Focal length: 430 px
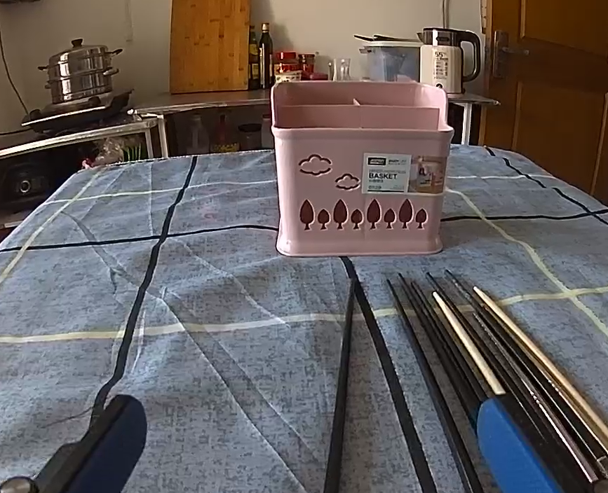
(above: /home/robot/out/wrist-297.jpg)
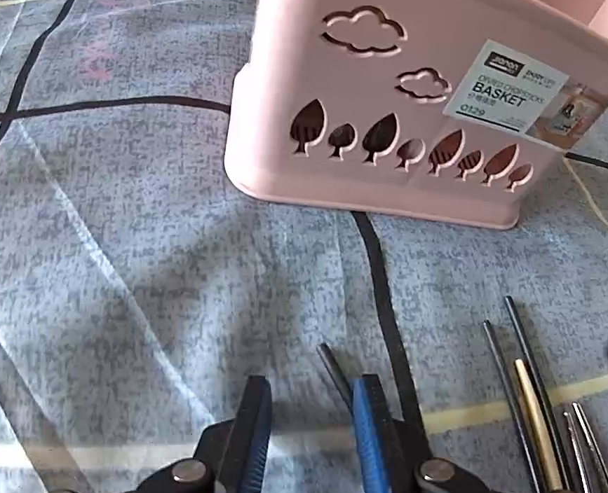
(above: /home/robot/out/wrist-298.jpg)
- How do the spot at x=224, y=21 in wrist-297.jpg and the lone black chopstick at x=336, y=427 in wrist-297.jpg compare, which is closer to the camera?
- The lone black chopstick at x=336, y=427 in wrist-297.jpg.
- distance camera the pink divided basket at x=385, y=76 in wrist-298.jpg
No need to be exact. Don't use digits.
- Thirteen centimetres.
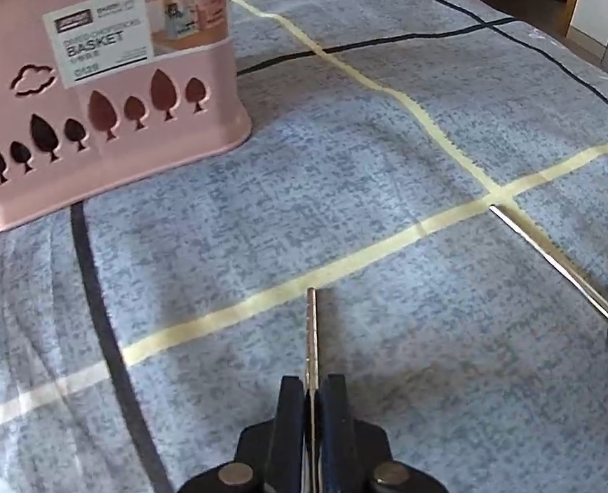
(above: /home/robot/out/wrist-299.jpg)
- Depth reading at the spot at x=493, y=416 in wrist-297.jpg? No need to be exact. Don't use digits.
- Nine centimetres.
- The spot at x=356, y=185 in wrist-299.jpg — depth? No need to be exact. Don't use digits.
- Eighteen centimetres.
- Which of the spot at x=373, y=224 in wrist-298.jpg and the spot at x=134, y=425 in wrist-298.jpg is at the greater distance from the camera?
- The spot at x=373, y=224 in wrist-298.jpg.
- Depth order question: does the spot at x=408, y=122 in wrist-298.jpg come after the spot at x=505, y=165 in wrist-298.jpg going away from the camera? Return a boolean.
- False
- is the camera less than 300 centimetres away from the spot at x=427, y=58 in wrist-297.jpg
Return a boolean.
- True
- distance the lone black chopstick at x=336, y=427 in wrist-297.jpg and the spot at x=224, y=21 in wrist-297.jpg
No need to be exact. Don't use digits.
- One hundred sixty-two centimetres.
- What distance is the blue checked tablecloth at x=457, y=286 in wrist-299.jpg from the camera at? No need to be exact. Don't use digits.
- Fifteen centimetres.
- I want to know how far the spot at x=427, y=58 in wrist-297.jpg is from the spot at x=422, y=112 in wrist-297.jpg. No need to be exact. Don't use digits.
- One hundred ten centimetres.
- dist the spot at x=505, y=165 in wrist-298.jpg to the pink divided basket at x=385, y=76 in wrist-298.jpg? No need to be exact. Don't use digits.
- Seven centimetres.
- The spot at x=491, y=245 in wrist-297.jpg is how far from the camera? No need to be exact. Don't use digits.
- Thirty-seven centimetres.
